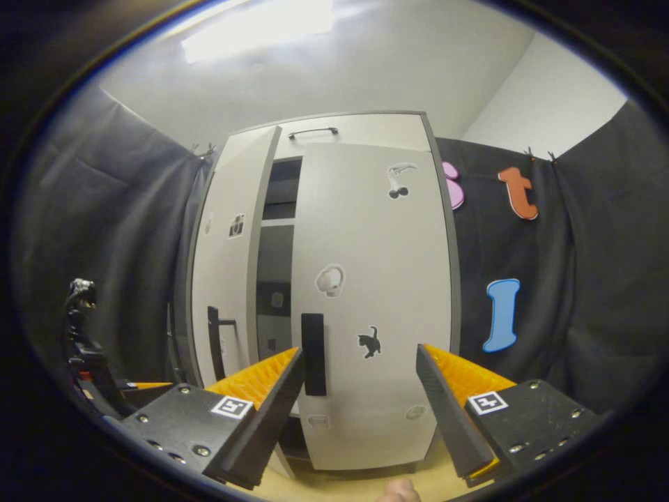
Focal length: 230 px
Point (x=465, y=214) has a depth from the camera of 67.6 centimetres.
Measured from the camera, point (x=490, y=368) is 60.7 centimetres away.
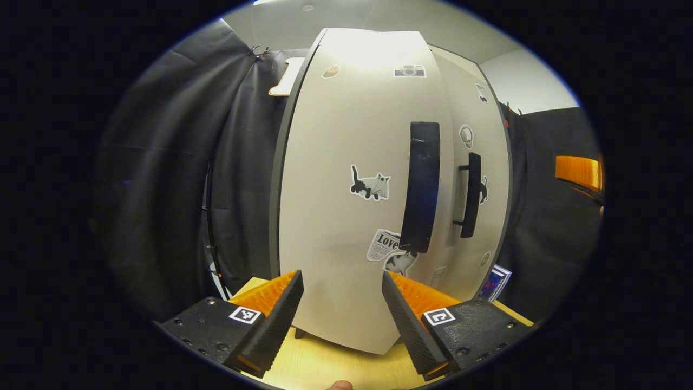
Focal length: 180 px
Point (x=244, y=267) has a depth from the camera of 60.8 centimetres.
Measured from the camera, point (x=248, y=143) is 59.3 centimetres away.
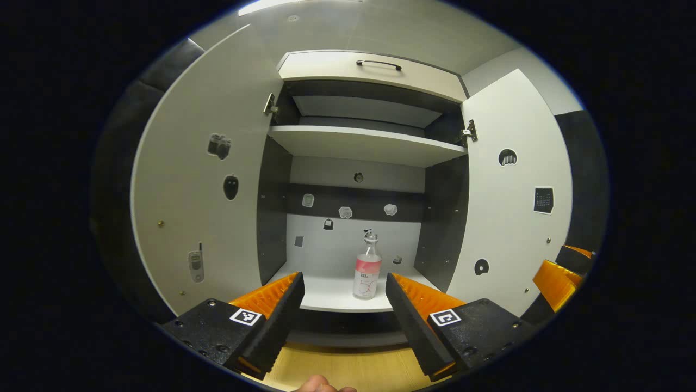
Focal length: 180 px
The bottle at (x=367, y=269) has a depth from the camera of 36.8 centimetres.
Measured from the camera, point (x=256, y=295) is 9.2 centimetres away.
